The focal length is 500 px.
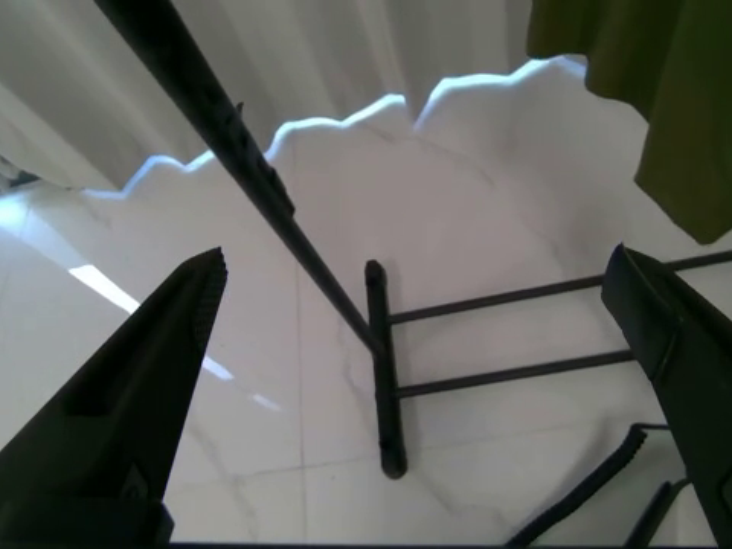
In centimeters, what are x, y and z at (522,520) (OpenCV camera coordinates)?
(23.7, 37.4, 74.4)

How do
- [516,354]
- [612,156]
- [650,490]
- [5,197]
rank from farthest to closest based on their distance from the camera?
[5,197] > [612,156] > [516,354] > [650,490]

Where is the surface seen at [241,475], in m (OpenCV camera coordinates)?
(-0.222, 0.359, 0.888)

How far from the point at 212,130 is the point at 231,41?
0.753 m

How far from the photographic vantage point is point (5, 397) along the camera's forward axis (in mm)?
1112

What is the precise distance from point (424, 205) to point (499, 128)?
25.5 centimetres

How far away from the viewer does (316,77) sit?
1149mm

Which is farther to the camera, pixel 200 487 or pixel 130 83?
pixel 130 83

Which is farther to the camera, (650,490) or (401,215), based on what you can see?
(401,215)

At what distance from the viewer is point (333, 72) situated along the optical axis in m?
1.147

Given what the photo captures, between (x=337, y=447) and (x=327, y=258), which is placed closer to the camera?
(x=337, y=447)

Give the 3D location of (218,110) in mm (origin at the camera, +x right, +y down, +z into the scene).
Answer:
(-122, -137, 416)

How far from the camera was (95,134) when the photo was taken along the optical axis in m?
1.214

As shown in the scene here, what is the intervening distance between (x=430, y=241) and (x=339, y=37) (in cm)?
48.9

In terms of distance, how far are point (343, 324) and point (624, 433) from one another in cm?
52.0

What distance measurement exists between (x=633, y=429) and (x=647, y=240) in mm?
350

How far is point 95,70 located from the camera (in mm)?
1084

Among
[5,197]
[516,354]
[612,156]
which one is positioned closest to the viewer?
[516,354]

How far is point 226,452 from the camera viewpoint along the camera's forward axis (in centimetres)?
91.5

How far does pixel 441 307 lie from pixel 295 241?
0.455m

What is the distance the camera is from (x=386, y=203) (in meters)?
1.101

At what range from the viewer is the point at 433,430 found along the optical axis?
84.0 centimetres

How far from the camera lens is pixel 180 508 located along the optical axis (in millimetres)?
883
